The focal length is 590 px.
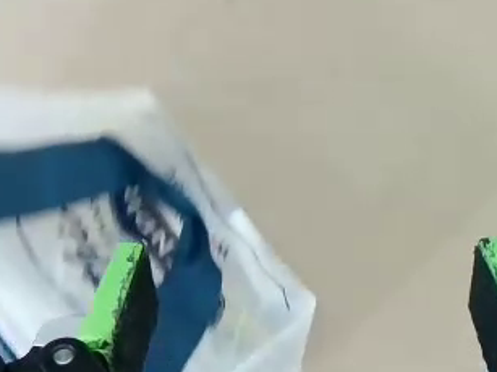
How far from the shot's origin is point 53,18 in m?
0.513

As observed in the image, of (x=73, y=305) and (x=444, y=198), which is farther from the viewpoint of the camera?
(x=444, y=198)

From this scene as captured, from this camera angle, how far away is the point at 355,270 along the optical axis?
50.5 centimetres

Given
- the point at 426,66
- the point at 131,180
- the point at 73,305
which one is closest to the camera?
the point at 73,305

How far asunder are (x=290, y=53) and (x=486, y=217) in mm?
229

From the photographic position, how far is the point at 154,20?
19.95 inches

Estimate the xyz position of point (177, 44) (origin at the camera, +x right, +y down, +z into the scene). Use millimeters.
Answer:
(-65, -123, 506)

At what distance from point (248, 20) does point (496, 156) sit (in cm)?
25.4

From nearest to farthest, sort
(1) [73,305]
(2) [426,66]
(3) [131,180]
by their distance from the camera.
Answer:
(1) [73,305]
(3) [131,180]
(2) [426,66]

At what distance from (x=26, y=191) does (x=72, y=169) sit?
0.040 metres

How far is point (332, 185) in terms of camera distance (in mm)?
503

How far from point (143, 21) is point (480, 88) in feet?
1.016

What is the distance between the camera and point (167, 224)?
1.232ft

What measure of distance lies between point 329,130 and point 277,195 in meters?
0.072

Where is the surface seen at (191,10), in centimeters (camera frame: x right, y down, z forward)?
(-5.3, -15.4, 50.4)

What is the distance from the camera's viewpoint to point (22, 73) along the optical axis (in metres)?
0.516

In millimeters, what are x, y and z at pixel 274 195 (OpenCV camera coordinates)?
(22, 8, 506)

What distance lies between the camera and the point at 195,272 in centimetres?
36.0

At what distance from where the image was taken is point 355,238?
50.4 cm

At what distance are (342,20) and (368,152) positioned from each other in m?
0.119

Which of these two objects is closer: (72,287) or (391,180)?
(72,287)

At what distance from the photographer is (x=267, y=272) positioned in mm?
508

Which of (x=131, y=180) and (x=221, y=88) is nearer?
(x=131, y=180)
